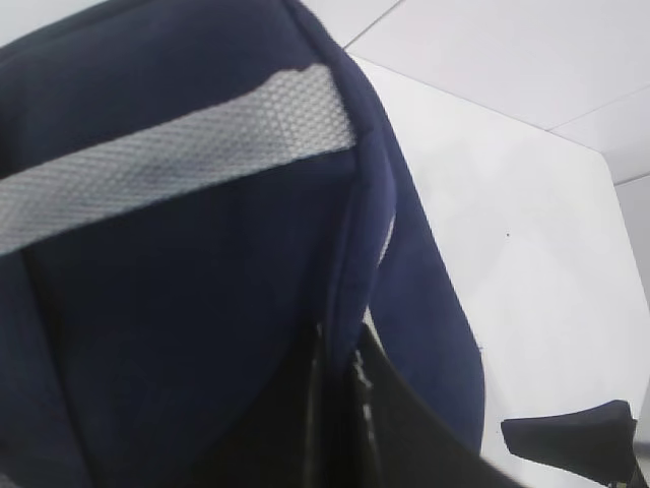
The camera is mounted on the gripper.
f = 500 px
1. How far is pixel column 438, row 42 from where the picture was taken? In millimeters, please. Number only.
499
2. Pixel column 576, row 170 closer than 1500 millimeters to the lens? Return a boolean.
true
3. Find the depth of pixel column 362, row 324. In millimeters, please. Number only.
108
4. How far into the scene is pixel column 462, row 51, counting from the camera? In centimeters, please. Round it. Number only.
52
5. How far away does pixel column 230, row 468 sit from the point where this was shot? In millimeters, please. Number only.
64
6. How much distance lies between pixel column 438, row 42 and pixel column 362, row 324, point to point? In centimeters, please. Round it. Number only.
45
